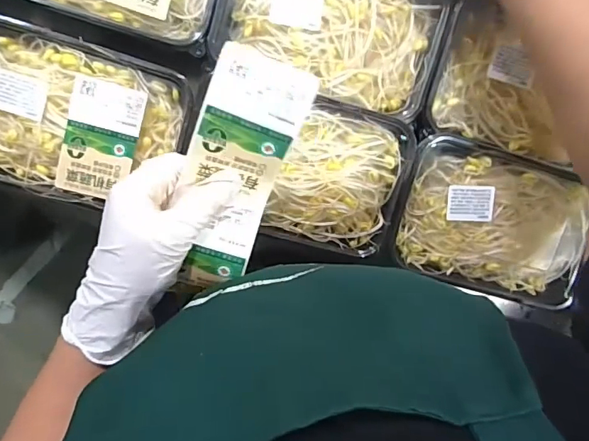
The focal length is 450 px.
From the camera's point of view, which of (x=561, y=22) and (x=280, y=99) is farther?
(x=561, y=22)

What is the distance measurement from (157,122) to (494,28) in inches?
11.34

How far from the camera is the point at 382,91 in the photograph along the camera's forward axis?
377 millimetres

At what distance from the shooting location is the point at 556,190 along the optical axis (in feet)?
1.29

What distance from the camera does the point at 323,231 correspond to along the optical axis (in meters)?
0.39

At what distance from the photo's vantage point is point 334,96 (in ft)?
1.22

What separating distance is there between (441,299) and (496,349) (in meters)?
0.04

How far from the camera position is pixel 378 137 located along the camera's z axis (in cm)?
37.5

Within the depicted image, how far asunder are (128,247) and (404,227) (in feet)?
0.79

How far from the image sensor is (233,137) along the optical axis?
0.27 meters

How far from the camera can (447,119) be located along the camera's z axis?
15.20 inches

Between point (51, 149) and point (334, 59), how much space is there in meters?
0.24

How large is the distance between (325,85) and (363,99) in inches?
1.38

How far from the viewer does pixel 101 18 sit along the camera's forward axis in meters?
0.35

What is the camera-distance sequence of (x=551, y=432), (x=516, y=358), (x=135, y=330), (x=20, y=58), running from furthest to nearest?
1. (x=20, y=58)
2. (x=135, y=330)
3. (x=516, y=358)
4. (x=551, y=432)

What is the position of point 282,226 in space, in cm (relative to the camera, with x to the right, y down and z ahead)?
(-1.1, 0.5, 38.5)

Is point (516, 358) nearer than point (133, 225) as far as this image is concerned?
Yes

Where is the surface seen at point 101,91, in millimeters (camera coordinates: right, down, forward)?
(-151, -101, 350)

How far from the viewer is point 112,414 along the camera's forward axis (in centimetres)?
23.6

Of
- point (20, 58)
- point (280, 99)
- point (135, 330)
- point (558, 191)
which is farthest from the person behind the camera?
point (558, 191)

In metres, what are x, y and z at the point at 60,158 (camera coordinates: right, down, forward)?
(-0.186, -0.050, 0.356)

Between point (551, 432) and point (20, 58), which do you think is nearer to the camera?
point (551, 432)

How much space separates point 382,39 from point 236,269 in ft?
0.73
